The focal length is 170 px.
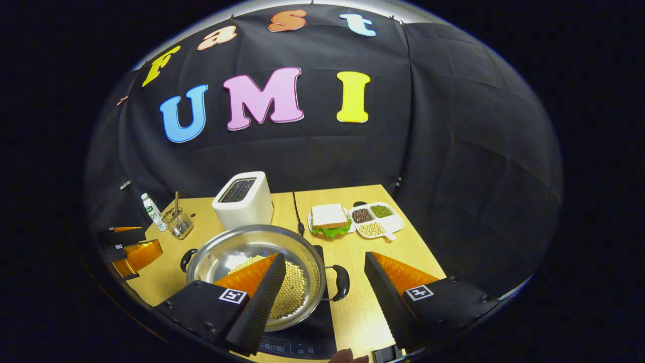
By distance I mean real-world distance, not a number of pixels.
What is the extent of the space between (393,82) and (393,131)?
33.2cm

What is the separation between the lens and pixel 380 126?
2.617 ft

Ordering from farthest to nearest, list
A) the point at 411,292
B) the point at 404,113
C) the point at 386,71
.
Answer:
the point at 404,113, the point at 386,71, the point at 411,292

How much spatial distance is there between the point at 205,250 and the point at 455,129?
1.095 metres

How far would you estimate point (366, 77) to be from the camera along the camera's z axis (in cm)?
64.4

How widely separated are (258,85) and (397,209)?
33.91 inches

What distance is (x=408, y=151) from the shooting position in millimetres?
886

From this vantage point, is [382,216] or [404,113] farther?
[404,113]

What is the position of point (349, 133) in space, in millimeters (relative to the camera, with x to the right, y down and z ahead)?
(141, -304, 796)

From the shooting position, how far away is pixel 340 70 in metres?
0.612

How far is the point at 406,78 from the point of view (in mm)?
654

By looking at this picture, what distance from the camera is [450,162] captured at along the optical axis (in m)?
0.641

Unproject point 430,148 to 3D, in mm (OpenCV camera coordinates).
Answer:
(598, -232, 739)

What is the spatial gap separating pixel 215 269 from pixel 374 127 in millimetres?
940

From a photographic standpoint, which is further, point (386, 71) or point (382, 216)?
point (386, 71)

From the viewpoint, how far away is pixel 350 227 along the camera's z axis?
48.5 cm

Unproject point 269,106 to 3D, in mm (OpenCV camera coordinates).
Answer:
(-250, -426, 660)

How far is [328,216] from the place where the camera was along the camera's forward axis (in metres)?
0.499

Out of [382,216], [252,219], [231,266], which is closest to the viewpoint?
[231,266]

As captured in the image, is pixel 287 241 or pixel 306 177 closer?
pixel 287 241

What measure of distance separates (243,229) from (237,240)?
36mm

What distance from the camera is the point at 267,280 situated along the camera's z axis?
0.091m

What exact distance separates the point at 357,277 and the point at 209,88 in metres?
1.056
